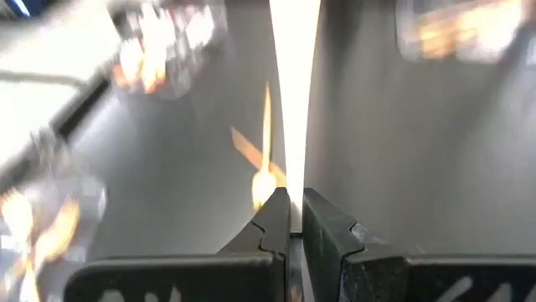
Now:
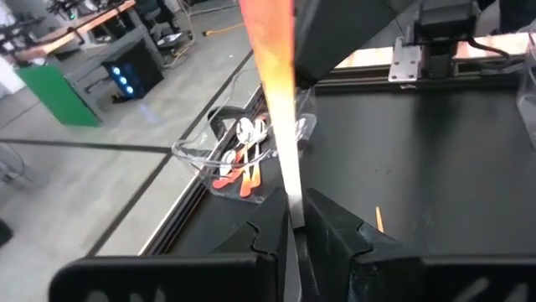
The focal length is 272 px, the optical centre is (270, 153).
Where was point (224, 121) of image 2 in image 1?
[128, 17]
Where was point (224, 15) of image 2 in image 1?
out of view
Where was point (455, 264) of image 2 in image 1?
on the gripper
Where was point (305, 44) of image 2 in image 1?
moved
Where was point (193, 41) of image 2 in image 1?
out of view
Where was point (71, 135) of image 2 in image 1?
out of view
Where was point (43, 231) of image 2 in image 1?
out of view
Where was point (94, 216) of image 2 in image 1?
out of view
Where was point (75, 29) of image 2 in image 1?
out of view
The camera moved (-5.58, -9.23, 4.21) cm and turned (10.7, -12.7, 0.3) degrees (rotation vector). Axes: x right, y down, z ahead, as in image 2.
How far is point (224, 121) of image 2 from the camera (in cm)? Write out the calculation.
In image 1: (128, 17)
Lens distortion: small
With the camera's turn undone = (128, 17) rotated by (-10.7, 12.7, -0.3) degrees = (204, 84)
Shift in y = 84 − 121 = -37 px
Pixels from centre = 84 − 153 = -69 px
Depth = (focal length × move down − pixels from centre × move ahead) / shift = (272 × (-9.23) − (-69) × 4.21) / (-37) = (-2510.56 − (-290.49)) / (-37) = -2220.07 / (-37) = 60.0 cm
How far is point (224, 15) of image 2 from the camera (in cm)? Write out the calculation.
In image 1: out of view, so can't triangulate
Depth by eye ≈ 475.9 cm
